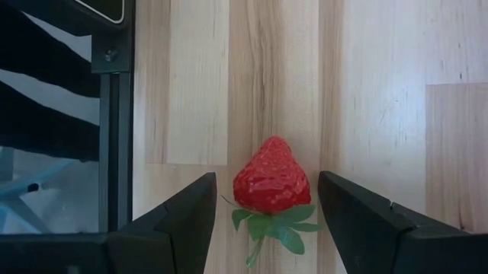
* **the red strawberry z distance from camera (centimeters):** 9
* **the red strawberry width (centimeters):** 3
